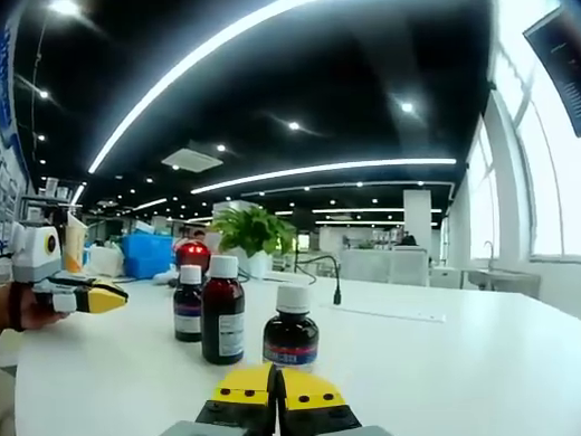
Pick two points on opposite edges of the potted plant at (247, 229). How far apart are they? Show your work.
Real size ≈ 26.6 cm
Endpoints: (227, 210), (272, 253)
Size in the image = √((272 - 227)² + (253 - 210)²) = 62 px
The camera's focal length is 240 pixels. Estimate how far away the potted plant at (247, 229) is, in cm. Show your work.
Distance = focal length × real size / size in the image = 240 × 26.6 / 62 = 103.0 cm
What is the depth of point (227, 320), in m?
0.227
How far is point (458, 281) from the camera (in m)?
2.112
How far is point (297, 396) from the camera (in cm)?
8.1
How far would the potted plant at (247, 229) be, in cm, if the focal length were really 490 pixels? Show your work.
Distance = focal length × real size / size in the image = 490 × 26.6 / 62 = 210.2 cm
